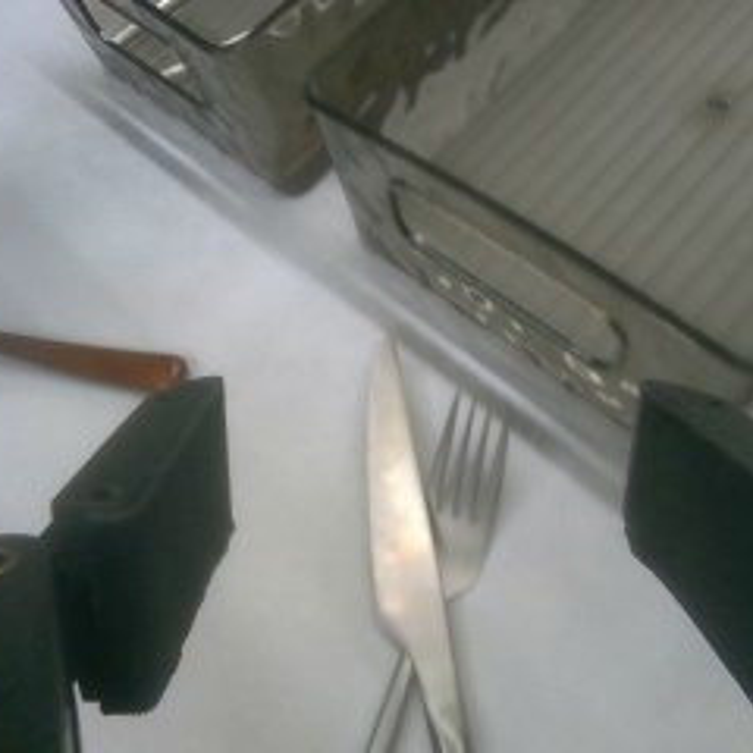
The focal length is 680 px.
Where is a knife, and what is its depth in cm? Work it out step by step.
Position in the image: (406, 575)
Edges: (371, 554), (433, 544)
Size in pixels = √((433 − 371)² + (554 − 544)²) = 63 px
Actual size ≈ 2.0 cm
Distance = focal length × actual size ÷ size in pixels = 680 × 2.0 ÷ 63 = 21.6 cm
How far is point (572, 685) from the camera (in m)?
0.194
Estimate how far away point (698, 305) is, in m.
0.231
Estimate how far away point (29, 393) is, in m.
0.270
